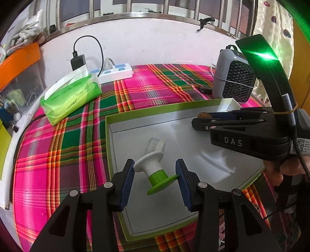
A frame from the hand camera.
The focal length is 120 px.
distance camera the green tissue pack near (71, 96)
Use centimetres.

19.3

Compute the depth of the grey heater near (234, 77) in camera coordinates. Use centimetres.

19.3

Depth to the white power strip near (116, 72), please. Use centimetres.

28.6

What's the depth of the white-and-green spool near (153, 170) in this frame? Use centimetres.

10.2

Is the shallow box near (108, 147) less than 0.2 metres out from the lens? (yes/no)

yes

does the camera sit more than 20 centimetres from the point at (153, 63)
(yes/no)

yes

